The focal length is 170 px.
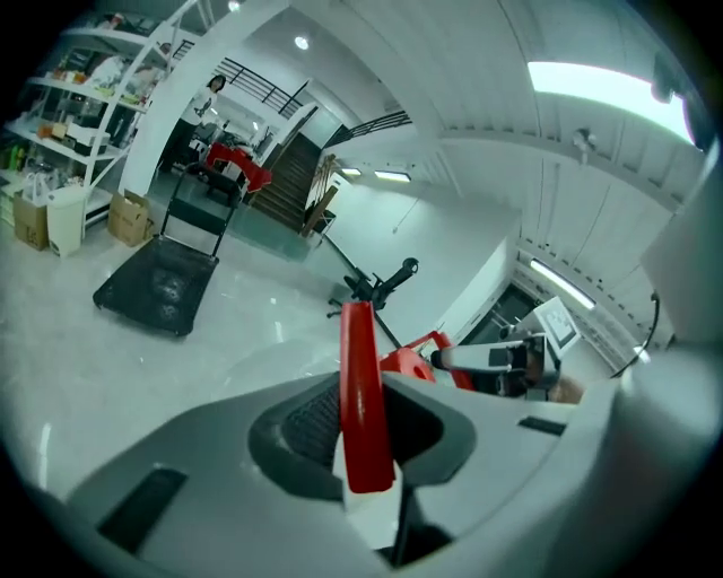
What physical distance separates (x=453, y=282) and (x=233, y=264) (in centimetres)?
283.1

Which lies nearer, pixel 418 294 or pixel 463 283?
pixel 463 283

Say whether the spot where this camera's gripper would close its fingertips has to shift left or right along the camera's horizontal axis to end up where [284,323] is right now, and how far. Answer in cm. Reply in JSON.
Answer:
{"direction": "left", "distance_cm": 69.4}

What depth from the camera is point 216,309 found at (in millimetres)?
1057

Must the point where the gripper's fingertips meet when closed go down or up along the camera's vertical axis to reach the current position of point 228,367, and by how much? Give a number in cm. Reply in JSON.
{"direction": "down", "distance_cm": 41.8}

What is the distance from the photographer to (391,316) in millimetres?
2846

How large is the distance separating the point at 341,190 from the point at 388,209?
2529 millimetres

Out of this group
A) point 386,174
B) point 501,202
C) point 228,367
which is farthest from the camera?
point 386,174

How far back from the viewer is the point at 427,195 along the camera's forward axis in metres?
3.08

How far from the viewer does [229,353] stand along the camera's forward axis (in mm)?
885

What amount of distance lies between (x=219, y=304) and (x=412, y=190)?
3.99 m

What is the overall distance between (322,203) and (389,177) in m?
1.57

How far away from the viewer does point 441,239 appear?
8.605ft

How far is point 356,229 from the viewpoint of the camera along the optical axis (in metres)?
4.39

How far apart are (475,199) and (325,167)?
4083 millimetres

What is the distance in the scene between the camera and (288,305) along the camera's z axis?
1.74 m

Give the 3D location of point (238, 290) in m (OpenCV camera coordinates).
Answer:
(-1.107, 0.024, 1.386)

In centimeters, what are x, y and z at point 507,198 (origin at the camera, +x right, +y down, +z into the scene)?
(214.7, -130.3, 182.7)

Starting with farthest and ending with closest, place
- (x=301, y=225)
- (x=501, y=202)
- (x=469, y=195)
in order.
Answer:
(x=301, y=225) → (x=469, y=195) → (x=501, y=202)

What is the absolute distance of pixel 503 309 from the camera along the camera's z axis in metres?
3.58

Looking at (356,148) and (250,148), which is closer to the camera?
(250,148)

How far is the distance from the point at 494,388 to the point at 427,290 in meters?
2.54

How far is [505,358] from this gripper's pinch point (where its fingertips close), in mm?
157

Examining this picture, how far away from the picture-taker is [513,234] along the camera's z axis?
204.1 cm

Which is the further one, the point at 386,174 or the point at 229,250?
the point at 386,174

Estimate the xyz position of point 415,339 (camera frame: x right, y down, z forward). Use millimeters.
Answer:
(843, 772, 2434)

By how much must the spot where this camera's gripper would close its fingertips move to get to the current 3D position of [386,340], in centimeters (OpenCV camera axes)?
(43.2, 77.4, 249.2)
